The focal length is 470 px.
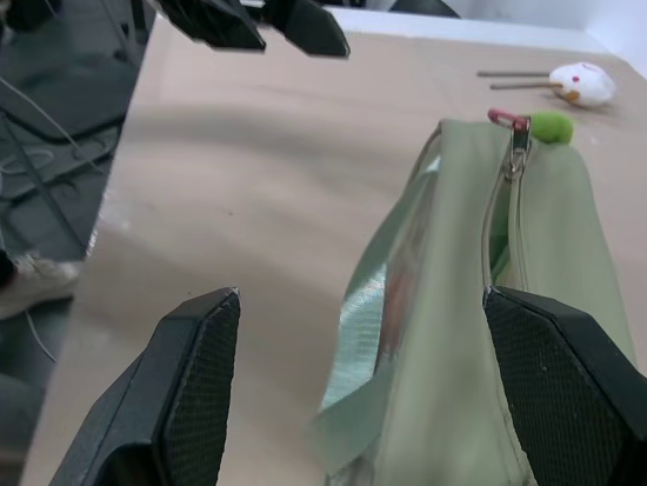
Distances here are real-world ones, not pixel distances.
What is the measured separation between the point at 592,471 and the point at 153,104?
51.7 centimetres

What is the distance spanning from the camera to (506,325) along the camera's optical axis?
9.4 cm

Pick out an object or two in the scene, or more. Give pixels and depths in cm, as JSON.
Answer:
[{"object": "keychain", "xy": [554, 124], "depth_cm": 26.2}]

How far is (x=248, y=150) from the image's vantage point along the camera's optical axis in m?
0.452

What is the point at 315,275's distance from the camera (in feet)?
1.135

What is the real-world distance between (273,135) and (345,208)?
127mm

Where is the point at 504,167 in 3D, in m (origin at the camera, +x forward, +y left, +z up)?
(0.210, -0.082, 0.034)

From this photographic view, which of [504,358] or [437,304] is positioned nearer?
[504,358]

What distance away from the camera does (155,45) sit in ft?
1.961

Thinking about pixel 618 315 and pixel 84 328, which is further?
pixel 84 328

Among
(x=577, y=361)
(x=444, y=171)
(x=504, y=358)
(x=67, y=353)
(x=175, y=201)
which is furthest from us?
(x=175, y=201)

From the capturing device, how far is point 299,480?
0.239 metres

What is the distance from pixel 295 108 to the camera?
51.3 cm

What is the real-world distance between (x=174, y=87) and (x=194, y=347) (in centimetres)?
51.4

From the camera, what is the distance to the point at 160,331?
77mm

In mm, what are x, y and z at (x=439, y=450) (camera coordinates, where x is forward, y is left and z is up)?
(135, -34, -61)

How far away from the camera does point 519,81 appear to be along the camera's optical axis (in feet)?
2.093
